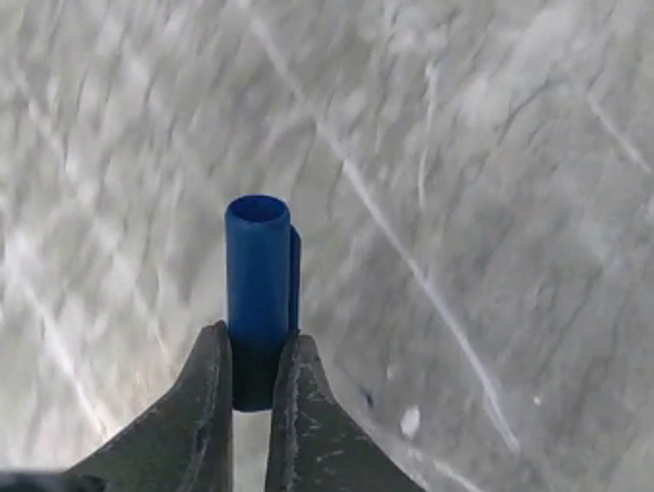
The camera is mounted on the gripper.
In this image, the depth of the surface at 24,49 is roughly 23.8 cm.
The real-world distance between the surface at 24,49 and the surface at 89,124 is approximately 3.3 cm.
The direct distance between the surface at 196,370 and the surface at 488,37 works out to 16.7 cm.
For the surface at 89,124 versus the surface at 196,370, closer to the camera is the surface at 196,370.
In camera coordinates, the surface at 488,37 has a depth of 24.1 cm.
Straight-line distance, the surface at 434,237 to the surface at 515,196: 2.8 cm.
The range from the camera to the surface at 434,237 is 23.3 cm.
